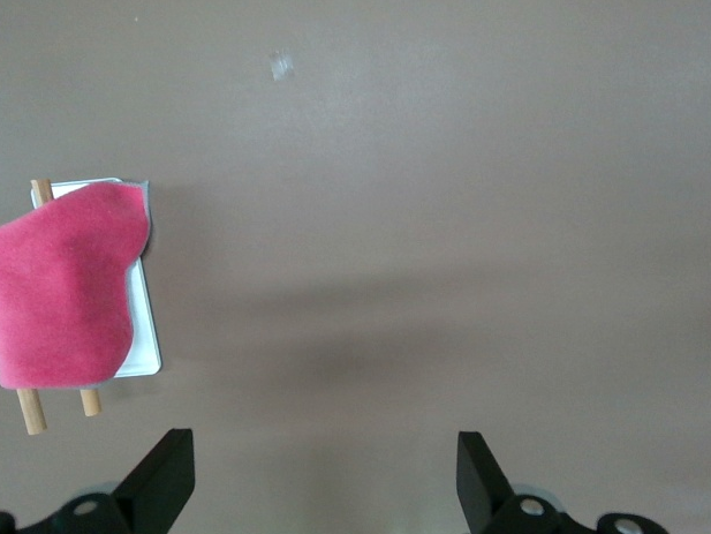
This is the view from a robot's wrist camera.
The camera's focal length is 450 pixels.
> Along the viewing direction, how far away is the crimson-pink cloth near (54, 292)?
roughly 416 millimetres
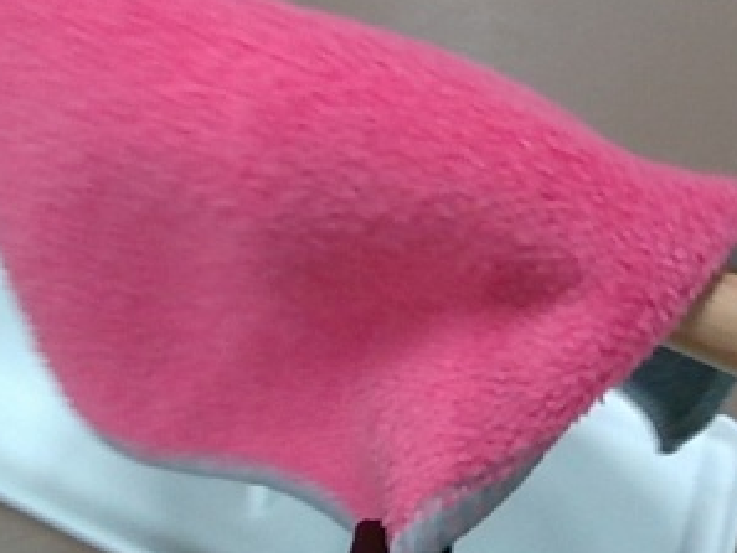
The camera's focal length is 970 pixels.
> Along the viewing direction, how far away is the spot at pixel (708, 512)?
roughly 261 millimetres
